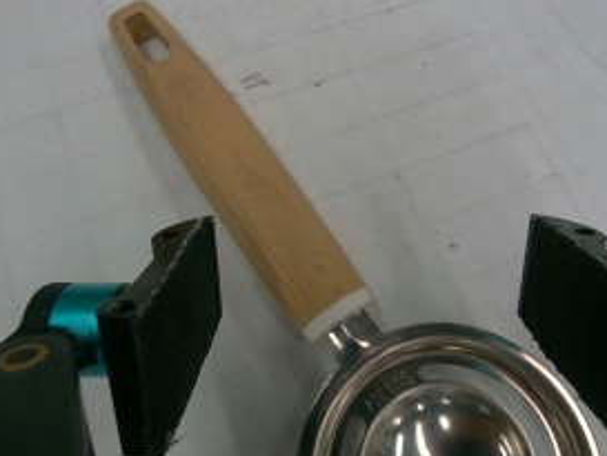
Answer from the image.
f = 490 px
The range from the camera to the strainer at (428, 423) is 9.9cm.
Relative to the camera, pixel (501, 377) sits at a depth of 9.8cm.
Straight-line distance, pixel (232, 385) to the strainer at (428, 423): 5.5cm.
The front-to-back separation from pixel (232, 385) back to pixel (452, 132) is 2.5cm.
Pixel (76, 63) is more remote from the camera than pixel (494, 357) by 6.5cm.
